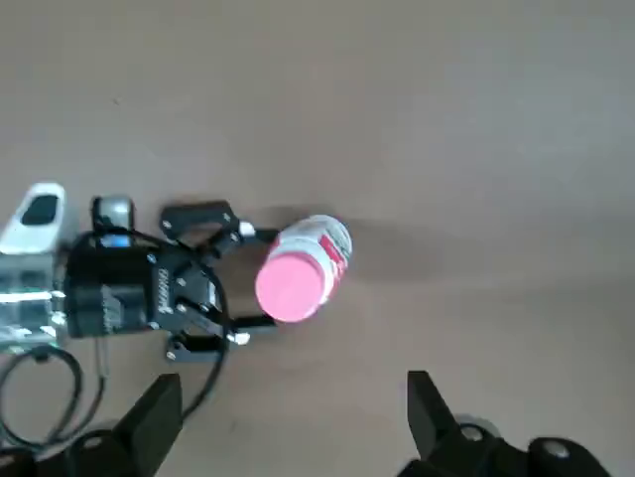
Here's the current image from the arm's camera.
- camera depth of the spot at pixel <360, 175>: 403 millimetres.
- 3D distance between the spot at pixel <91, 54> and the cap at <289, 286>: 382 millimetres.
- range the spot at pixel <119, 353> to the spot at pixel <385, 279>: 326 millimetres.
